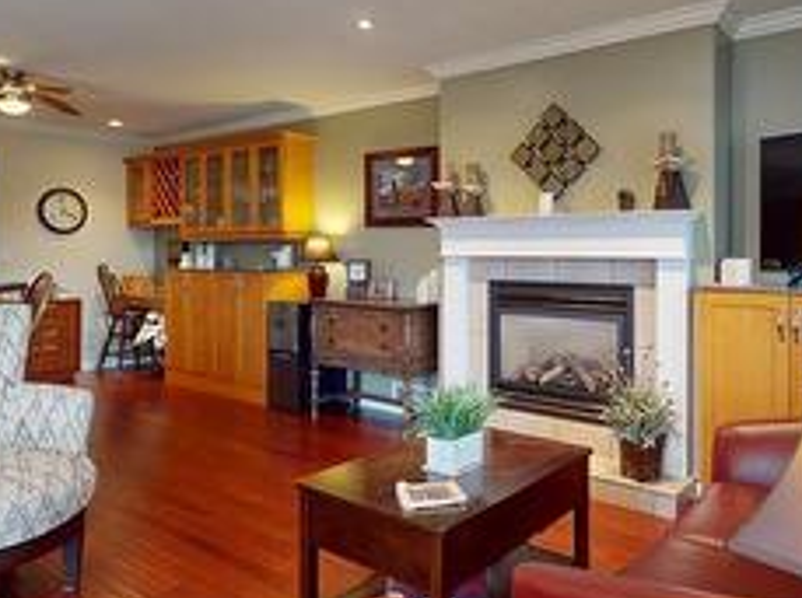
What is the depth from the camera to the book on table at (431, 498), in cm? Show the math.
Edge pixels: (395, 497), (468, 496)
Physical size across the line of sight ≈ 20.4 cm
Size in pixels = sqrt((468 - 395)^2 + (497 - 496)^2) = 73 px
Focal length ≈ 640 px
Depth = focal length * physical size / size in pixels = 640 * 20.4 / 73 = 178.8 cm
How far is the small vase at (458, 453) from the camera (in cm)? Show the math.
Edge pixels: (424, 452), (485, 452)
Physical size across the line of sight ≈ 19.3 cm
Size in pixels = 485 - 424 = 61 px
Depth = focal length * physical size / size in pixels = 640 * 19.3 / 61 = 202.5 cm
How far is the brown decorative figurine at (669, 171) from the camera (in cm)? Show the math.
Edge pixels: (672, 131), (671, 210)
Physical size across the line of sight ≈ 39.0 cm
Size in pixels = sqrt((672 - 671)^2 + (210 - 131)^2) = 79 px
Depth = focal length * physical size / size in pixels = 640 * 39.0 / 79 = 315.9 cm
